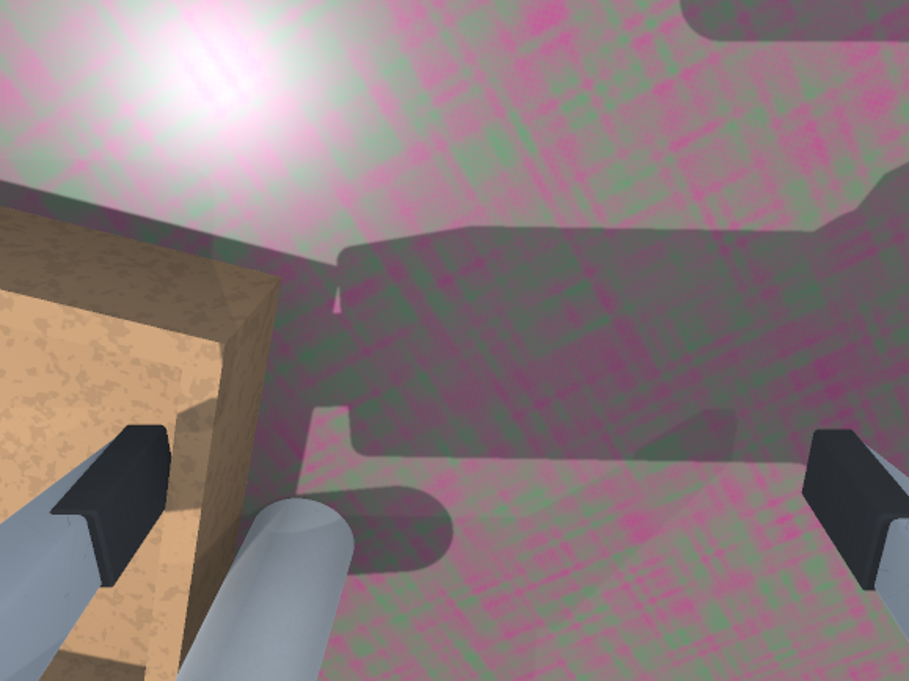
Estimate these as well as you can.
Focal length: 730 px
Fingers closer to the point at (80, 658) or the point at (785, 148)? the point at (785, 148)
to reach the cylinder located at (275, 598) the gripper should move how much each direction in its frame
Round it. 4 centimetres to the left; 3 centimetres down; 1 centimetre back
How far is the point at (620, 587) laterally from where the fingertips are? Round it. 3 centimetres to the right
